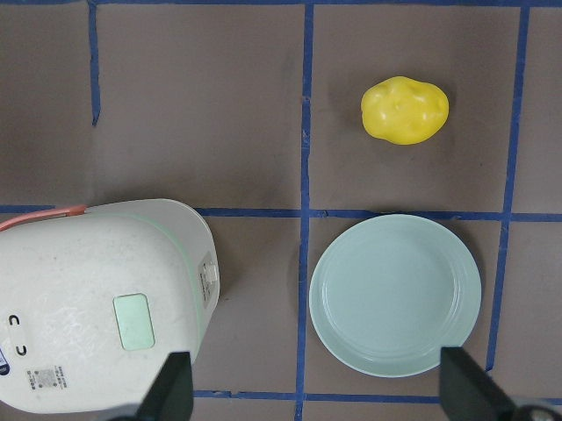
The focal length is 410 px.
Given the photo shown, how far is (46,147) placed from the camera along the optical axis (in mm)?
480

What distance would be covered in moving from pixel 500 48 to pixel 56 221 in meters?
0.482

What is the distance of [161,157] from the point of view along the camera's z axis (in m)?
0.479

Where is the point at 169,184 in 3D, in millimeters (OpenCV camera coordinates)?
(-139, -28, 483)

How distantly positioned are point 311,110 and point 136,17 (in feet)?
0.731

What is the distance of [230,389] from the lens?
1.717 feet

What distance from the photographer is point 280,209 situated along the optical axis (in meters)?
0.486

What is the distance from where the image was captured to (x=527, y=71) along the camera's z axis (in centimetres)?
45.6

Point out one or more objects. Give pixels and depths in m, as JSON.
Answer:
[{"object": "cooker", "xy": [97, 308], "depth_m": 0.311}]

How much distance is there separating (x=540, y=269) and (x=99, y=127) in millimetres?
553

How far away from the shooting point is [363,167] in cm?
47.6

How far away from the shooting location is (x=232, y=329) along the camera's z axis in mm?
511

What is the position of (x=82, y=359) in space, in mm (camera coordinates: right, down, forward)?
(-161, 120, 319)

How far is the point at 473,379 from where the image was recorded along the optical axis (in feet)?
0.403

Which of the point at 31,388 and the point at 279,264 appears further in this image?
the point at 279,264

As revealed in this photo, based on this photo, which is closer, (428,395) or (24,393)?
(24,393)

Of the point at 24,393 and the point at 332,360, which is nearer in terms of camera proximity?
the point at 24,393

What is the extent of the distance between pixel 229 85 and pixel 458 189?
29.3 cm
